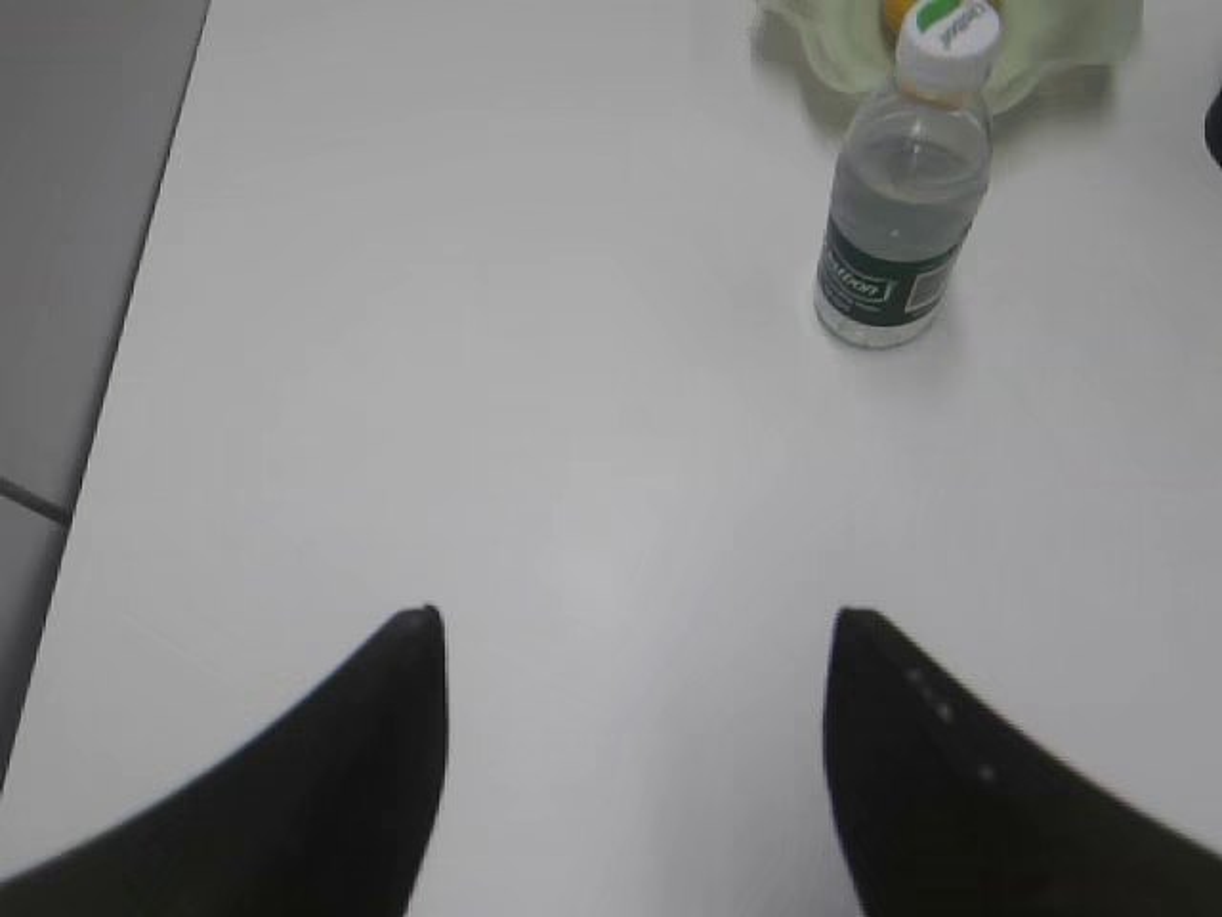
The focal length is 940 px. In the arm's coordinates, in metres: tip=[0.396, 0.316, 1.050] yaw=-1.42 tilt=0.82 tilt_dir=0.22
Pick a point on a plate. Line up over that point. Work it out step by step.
Plate: pixel (810, 33)
Going straight down, the gripper lands at: (667, 829)
Offset right in the image: about 0.079 m
Offset up in the image: about 0.375 m
Image right, in the arm's axes = (cos(yaw), sin(yaw)) = (cos(-1.42), sin(-1.42)) = (0.150, -0.989)
Image up, in the arm's axes = (-sin(yaw), cos(yaw)) = (0.989, 0.150)
Move = offset right * image right + offset up * image up = 0.079 * (0.150, -0.989) + 0.375 * (0.989, 0.150) = (0.383, -0.022) m
Target = tip + move = (0.396, 0.316) + (0.383, -0.022) = (0.779, 0.294) m
Length of the move = sqrt(0.383^2 + (-0.022)^2) = 0.384 m
Lined up before moving (within 0.02 m)? 0.384 >= 0.02, so no
